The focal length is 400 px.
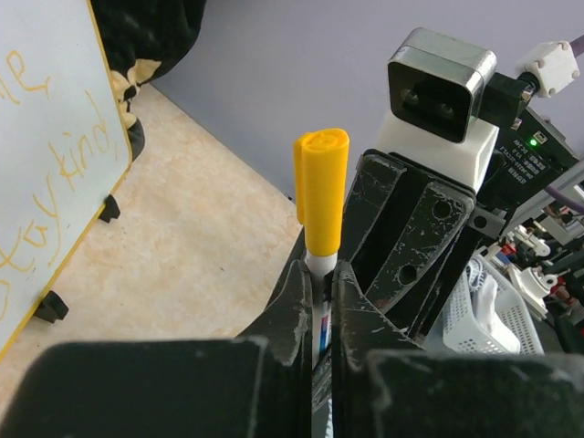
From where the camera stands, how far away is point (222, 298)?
1.816 feet

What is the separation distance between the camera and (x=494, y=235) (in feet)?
0.590

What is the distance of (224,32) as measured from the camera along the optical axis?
746mm

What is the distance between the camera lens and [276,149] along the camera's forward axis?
845 millimetres

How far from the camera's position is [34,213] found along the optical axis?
0.373 metres

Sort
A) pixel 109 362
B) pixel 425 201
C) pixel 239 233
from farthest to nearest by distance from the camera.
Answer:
pixel 239 233
pixel 425 201
pixel 109 362

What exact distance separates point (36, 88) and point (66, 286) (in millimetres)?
200

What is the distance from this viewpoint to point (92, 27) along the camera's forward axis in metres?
0.458

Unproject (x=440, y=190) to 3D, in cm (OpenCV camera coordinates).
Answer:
(6.7, -1.3, 17.2)

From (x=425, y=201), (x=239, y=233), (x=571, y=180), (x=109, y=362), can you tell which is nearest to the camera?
(x=109, y=362)

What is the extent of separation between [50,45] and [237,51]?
0.423 metres

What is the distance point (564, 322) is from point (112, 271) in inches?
158.56

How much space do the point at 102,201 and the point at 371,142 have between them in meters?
0.509

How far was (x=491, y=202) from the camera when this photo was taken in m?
0.242

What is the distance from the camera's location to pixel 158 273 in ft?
1.693

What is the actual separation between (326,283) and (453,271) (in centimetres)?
10.6

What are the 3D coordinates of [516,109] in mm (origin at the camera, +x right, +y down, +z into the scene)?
(96, -46, 159)

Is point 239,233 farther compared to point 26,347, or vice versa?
point 239,233

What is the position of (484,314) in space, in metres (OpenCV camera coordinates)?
(0.422, 0.210, 0.832)

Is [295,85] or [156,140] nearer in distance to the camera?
[156,140]

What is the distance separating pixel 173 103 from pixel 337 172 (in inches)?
30.05

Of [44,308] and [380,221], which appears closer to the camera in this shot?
[380,221]

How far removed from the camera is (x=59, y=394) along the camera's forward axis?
35 mm
